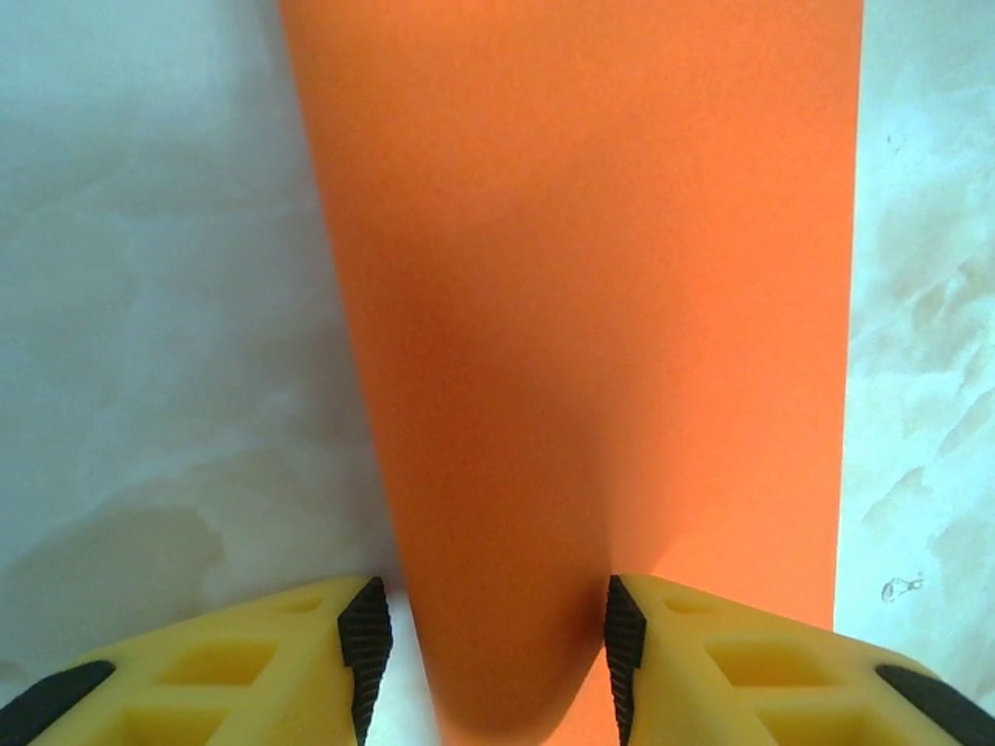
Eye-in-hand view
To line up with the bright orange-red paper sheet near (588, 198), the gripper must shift right.
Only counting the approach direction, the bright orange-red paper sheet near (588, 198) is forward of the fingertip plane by 2 centimetres.
